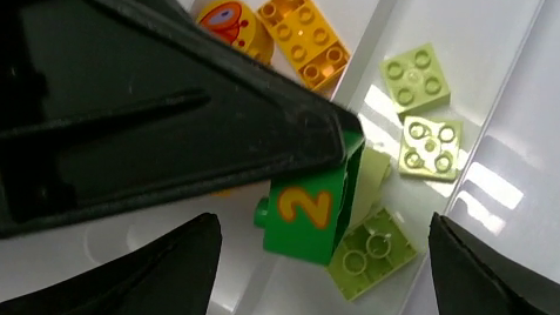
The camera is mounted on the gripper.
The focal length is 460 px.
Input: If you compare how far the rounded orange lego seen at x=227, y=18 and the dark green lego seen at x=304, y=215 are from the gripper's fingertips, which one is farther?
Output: The rounded orange lego
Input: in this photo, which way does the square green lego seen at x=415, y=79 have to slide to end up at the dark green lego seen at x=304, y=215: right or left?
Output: Left
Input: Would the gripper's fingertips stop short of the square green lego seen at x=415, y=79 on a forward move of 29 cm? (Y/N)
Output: N
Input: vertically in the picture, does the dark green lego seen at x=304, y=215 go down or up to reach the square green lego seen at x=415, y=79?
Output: Up
